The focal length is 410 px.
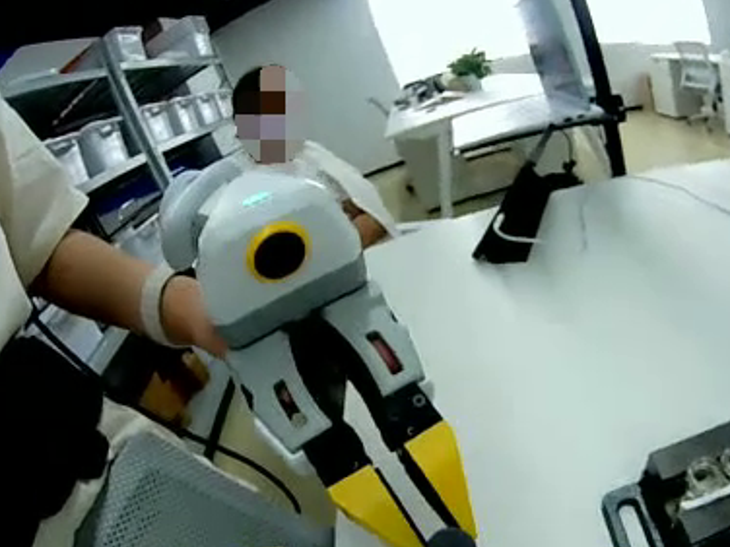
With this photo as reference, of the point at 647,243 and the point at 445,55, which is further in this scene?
the point at 445,55

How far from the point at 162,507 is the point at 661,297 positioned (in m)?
0.441

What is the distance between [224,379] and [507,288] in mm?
1740

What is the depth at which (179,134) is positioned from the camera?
253.1 centimetres

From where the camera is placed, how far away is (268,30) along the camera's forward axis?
377.0cm

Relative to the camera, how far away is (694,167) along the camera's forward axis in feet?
1.747

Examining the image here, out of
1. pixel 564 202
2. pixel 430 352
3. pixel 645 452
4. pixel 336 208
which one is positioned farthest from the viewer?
pixel 564 202

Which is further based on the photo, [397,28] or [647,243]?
[397,28]

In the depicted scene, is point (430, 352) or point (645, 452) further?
point (430, 352)

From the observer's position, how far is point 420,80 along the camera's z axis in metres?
3.627

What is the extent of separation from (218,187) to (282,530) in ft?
0.732

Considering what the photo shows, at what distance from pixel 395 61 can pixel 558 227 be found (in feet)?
12.706

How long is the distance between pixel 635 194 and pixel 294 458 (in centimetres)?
59.4

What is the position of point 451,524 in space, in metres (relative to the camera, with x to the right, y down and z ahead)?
(0.030, 0.093, 0.130)

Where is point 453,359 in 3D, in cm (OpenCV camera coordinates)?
(8.1, 7.9, 36.5)

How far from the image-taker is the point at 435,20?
348.2cm

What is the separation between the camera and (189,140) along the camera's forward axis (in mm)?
2666

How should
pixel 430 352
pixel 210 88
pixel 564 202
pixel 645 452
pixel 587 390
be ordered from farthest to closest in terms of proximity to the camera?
1. pixel 210 88
2. pixel 564 202
3. pixel 430 352
4. pixel 587 390
5. pixel 645 452

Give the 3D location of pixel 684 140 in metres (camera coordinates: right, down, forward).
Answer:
(2.597, -1.334, 2.633)

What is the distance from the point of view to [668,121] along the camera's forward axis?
3.194m

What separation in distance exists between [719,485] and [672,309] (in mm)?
218

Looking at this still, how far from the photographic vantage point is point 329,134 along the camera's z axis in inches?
166.15

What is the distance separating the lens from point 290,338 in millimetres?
193
